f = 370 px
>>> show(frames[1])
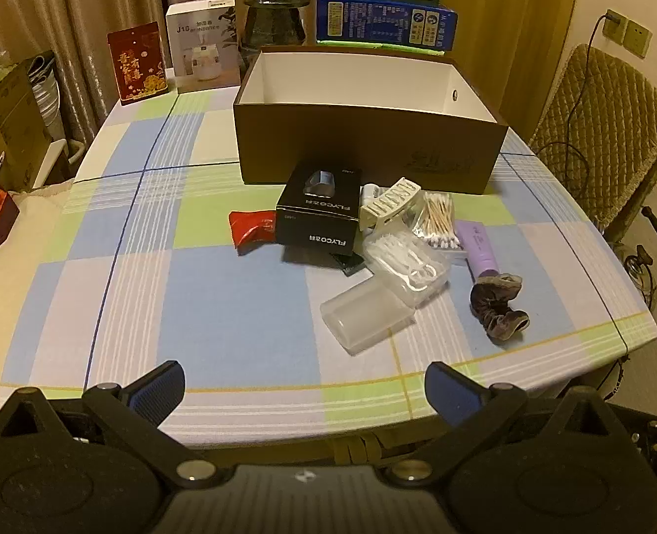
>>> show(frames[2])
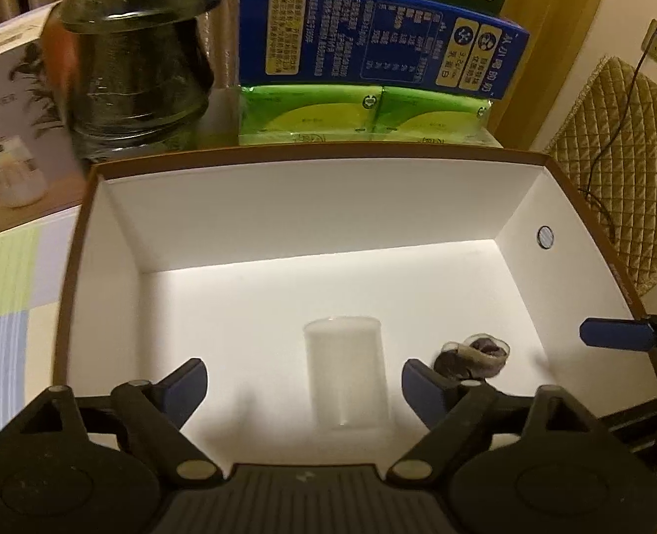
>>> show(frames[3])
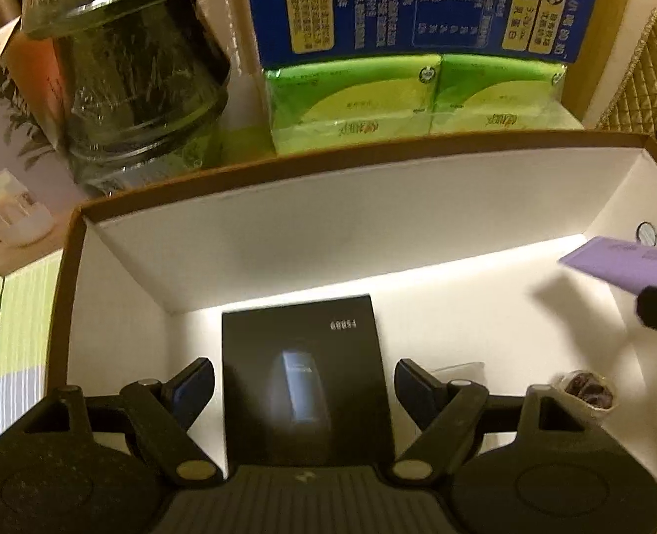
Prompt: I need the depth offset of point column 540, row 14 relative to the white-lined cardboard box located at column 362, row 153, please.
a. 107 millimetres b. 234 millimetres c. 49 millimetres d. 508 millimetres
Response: c.

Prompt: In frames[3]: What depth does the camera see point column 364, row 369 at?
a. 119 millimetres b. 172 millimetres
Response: b.

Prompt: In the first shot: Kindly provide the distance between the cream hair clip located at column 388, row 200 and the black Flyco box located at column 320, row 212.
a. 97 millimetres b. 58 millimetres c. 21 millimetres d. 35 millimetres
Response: a.

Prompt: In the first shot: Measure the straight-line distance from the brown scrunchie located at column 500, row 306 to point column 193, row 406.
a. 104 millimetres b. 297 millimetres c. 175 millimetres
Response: b.

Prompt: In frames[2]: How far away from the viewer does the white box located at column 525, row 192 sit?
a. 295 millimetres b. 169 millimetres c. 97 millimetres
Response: a.

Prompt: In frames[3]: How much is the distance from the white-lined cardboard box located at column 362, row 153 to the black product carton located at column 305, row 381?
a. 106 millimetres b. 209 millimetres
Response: a.

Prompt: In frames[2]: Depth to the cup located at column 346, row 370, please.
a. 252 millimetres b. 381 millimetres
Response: a.

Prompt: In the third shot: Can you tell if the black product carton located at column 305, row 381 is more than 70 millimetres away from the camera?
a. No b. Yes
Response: b.

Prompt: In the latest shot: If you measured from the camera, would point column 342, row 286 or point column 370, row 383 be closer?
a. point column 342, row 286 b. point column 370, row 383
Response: b.

